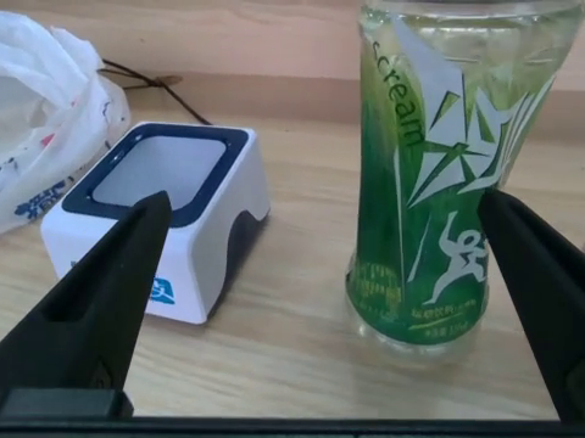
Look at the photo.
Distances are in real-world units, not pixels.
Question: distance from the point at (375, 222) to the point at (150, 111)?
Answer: That's roughly 16.6 inches.

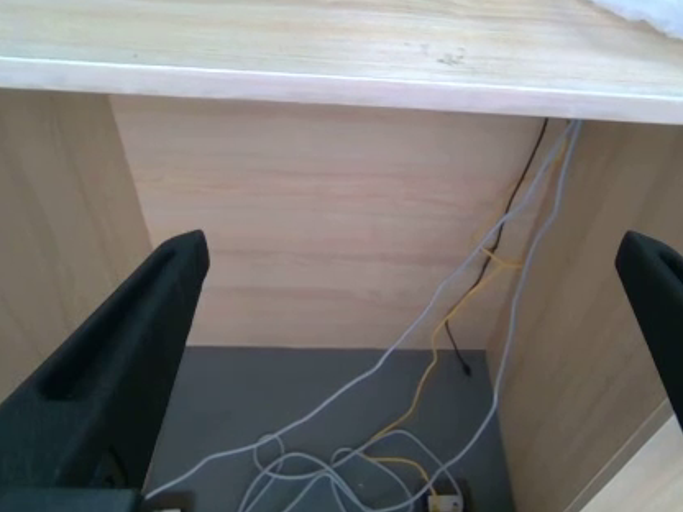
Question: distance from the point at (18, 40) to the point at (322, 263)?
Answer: That's roughly 33.6 inches.

